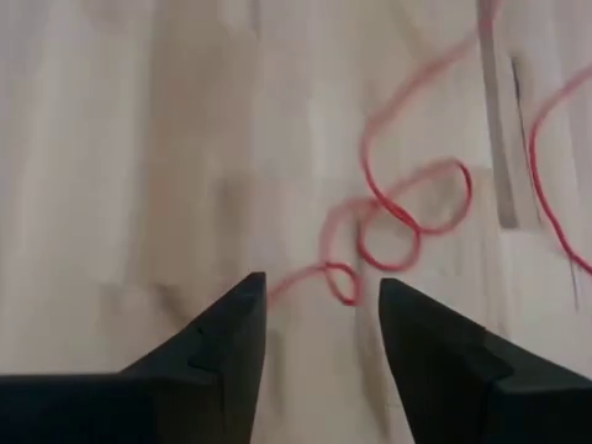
Q1. Looking at this photo, what's the depth of the spot at pixel column 406, row 199?
A1. 18.8 cm.

Q2. From the camera, how far is the spot at pixel column 153, row 175?
A2. 17.8 cm.

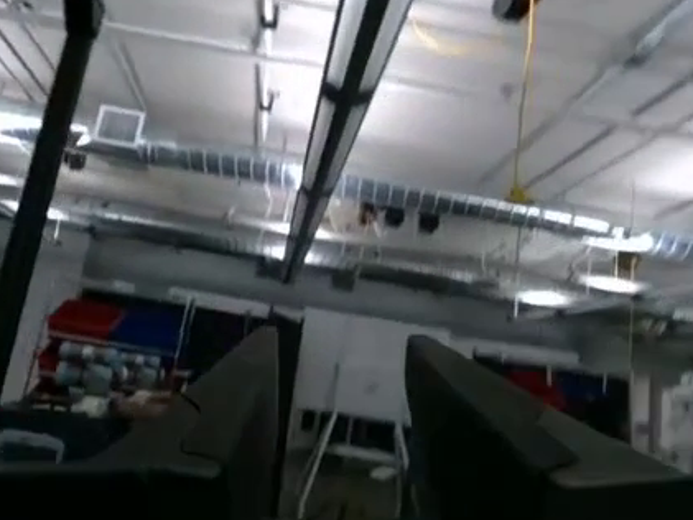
Q3. Looking at this photo, what's the depth of the spot at pixel column 692, row 239?
A3. 401.1 cm.

Q4. From the camera, how far is the ceiling at column 458, row 129?
A4. 326.2 cm.

